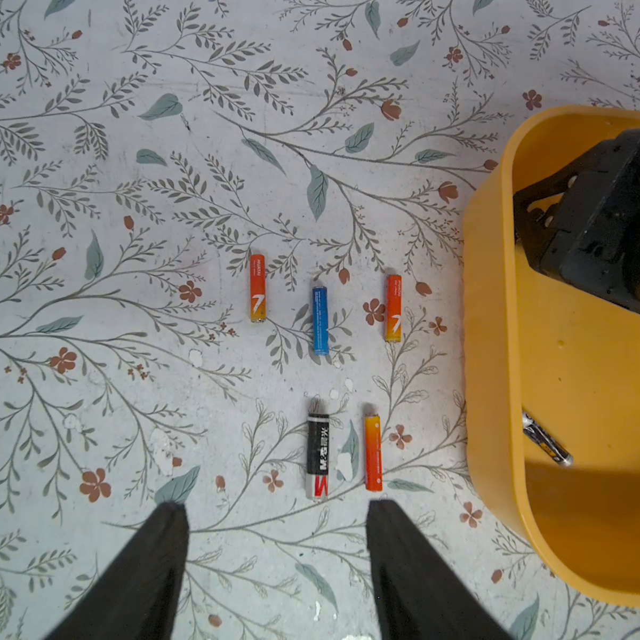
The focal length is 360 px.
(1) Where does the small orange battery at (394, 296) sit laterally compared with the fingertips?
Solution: Right 7.2 cm.
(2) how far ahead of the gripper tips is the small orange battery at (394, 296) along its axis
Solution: 15.9 cm.
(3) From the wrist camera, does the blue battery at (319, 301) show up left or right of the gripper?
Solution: Right.
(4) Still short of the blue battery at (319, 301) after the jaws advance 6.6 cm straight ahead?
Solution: Yep.
